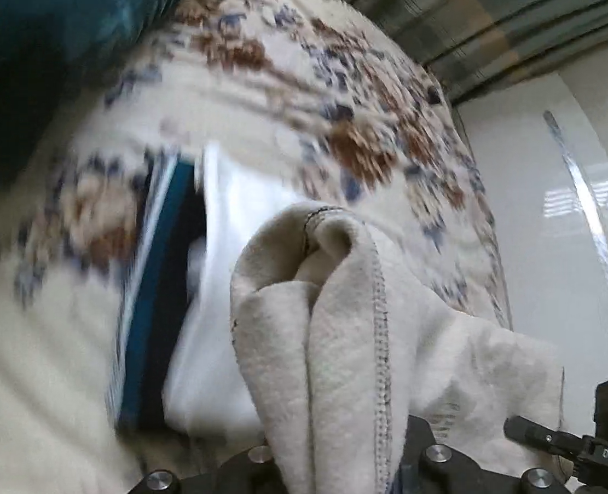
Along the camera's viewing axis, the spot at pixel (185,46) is 40.4 centimeters out.
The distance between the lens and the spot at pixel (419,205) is 61.5 centimeters.
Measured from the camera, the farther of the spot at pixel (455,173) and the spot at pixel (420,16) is the spot at pixel (420,16).
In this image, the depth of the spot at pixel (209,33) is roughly 43.9 centimeters.
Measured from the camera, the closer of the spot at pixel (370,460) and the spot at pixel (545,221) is the spot at pixel (370,460).
